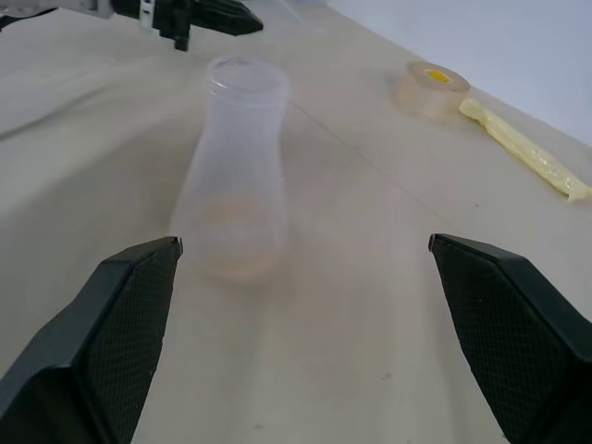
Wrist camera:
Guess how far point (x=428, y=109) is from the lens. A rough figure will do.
51 cm

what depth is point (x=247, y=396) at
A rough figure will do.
20 cm

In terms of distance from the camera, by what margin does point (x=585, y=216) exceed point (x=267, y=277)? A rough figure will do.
15 cm

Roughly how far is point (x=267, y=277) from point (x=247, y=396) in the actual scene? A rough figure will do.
8 cm

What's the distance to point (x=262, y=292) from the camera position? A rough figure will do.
25 cm

